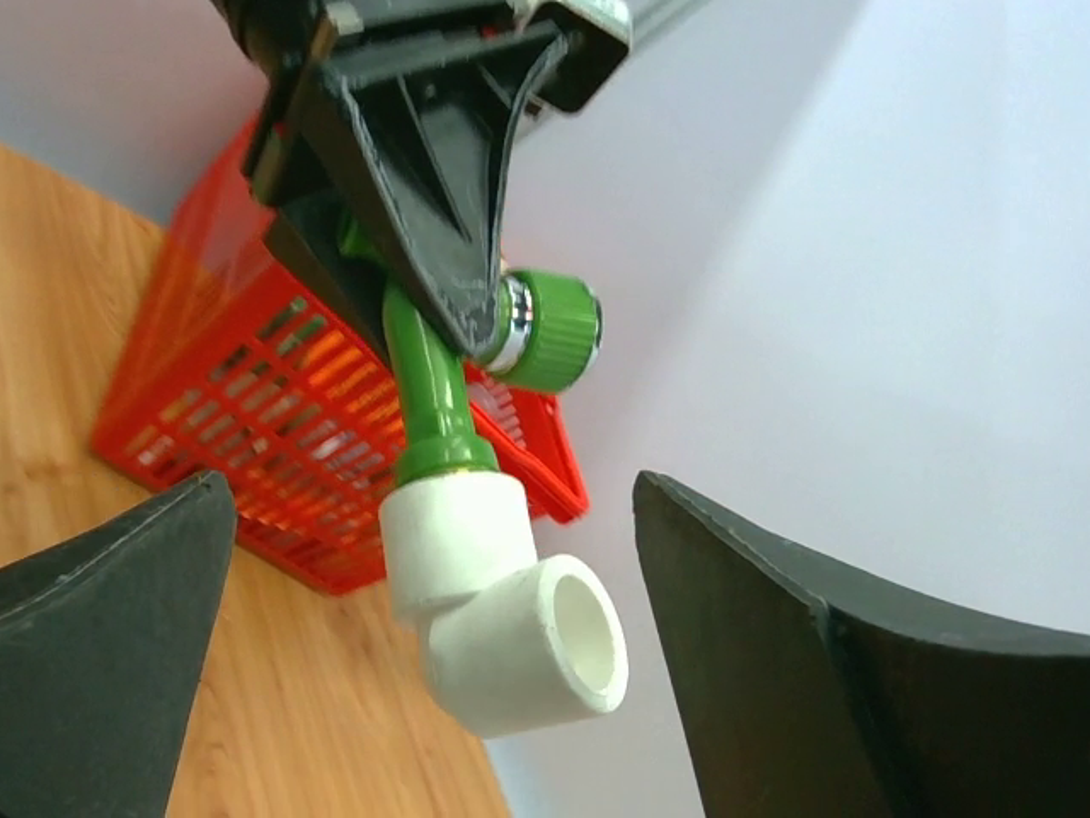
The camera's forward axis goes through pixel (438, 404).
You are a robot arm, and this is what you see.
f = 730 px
Please provide the camera-relative position of the white elbow fitting as an (x, y, z) triple in metres, using the convention x right, y down, z forward.
Answer: (0.014, 0.042, 0.148)
